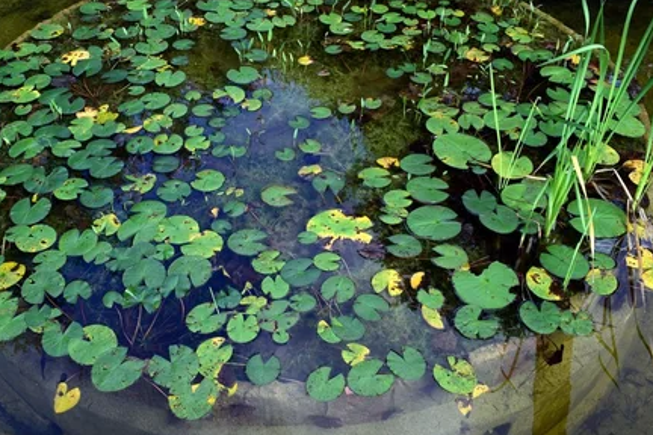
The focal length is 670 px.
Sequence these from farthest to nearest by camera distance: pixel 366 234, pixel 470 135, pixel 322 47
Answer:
pixel 322 47
pixel 470 135
pixel 366 234

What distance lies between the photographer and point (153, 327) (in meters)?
2.30

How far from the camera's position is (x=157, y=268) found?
242 centimetres

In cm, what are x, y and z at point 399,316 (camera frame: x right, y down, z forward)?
(26, 35, 237)

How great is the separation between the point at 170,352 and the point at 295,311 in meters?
0.44

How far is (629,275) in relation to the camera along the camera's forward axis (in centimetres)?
263

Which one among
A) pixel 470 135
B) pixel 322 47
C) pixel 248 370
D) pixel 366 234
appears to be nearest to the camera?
pixel 248 370

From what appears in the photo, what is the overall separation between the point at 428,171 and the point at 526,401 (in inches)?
40.4

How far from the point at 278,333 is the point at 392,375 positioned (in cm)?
40

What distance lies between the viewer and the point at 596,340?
2.44m

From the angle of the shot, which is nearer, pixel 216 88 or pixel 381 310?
pixel 381 310

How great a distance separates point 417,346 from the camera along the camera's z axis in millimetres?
2290

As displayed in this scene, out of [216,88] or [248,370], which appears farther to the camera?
[216,88]

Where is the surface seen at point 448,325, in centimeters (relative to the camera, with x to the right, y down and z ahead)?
(42, 37, 234)

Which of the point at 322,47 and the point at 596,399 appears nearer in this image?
the point at 596,399

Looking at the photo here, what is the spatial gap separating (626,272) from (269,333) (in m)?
1.40

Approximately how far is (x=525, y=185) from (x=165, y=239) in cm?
148

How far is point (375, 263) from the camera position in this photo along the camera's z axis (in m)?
2.53

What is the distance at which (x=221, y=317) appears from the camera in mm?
2278

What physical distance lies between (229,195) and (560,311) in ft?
4.43

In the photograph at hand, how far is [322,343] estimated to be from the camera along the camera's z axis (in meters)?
2.27

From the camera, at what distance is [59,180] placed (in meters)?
2.77

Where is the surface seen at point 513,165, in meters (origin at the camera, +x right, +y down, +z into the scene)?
(0.78, -0.22, 2.81)
